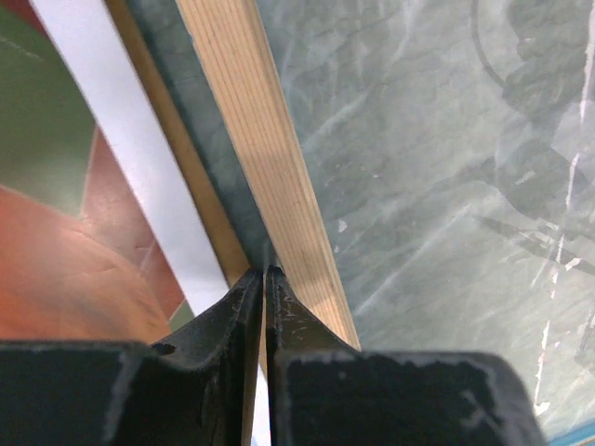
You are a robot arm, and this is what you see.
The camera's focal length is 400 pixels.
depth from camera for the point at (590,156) Roughly 0.169 m.
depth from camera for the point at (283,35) Roughly 0.115 m.
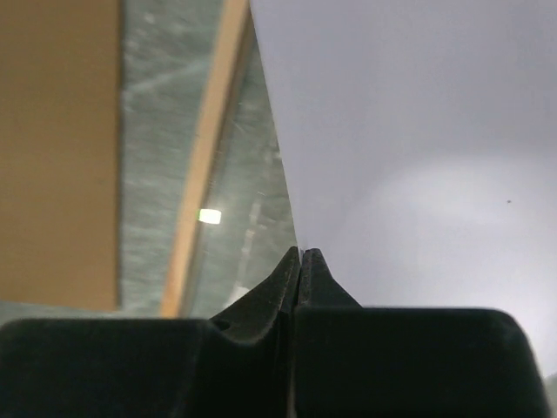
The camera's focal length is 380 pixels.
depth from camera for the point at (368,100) Roughly 0.211 m.
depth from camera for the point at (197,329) Roughly 0.034 m.
